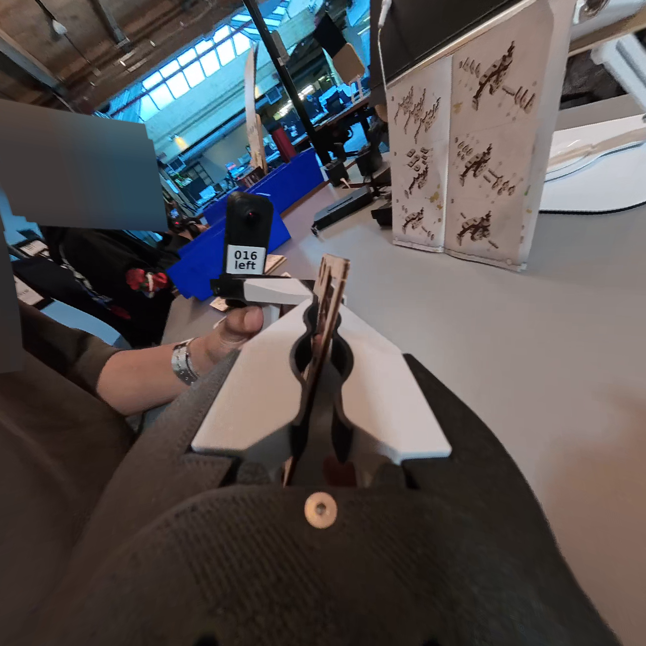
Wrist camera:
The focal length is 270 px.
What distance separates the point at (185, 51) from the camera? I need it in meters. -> 4.62 m
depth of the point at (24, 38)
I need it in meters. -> 3.39 m
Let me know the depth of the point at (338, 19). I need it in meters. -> 5.00 m
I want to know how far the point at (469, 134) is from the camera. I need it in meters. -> 0.23 m
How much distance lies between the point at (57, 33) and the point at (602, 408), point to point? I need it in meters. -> 6.43 m
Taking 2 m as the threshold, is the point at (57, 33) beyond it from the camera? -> yes
